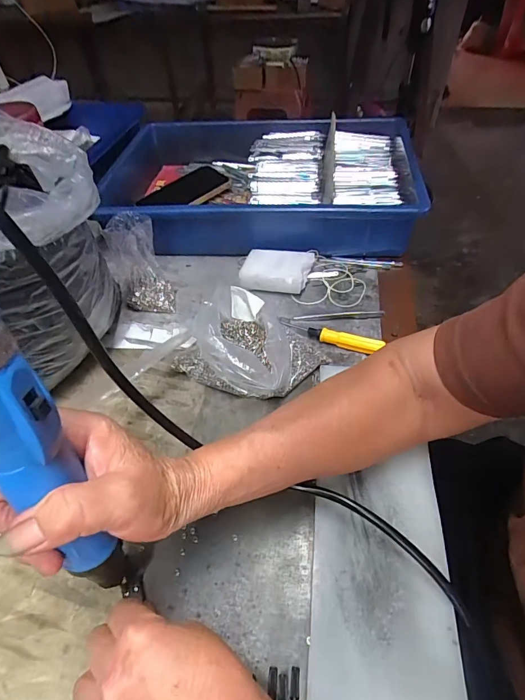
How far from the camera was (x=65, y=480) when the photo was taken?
176 millimetres

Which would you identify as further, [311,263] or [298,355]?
[311,263]

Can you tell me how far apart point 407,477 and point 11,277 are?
0.328 metres

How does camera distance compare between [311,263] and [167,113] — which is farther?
[167,113]

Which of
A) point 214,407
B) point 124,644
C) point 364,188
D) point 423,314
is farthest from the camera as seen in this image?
point 423,314

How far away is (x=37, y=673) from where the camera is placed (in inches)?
9.70

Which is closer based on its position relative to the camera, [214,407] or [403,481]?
[403,481]

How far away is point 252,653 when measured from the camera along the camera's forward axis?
24.7cm

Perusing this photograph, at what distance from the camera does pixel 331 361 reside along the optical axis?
0.406m

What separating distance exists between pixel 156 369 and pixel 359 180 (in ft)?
1.224

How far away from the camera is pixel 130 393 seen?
0.237 m

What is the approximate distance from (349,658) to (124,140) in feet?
2.690

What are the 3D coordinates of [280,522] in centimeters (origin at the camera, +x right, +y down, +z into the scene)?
(1.5, 13.6, 30.3)

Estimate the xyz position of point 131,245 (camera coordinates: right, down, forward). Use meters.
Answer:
(-0.147, -0.117, 0.444)

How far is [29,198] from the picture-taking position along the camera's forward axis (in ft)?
0.849

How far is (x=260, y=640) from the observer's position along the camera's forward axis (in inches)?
9.87

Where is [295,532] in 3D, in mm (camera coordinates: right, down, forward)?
(26, 142, 296)

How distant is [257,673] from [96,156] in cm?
83.1

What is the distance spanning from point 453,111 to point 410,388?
7.133ft

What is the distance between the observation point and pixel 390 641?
240mm

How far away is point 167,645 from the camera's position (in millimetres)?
201

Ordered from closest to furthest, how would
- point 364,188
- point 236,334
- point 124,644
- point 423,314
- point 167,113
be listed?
point 124,644 < point 236,334 < point 364,188 < point 423,314 < point 167,113

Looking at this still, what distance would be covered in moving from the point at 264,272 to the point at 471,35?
2.562 metres
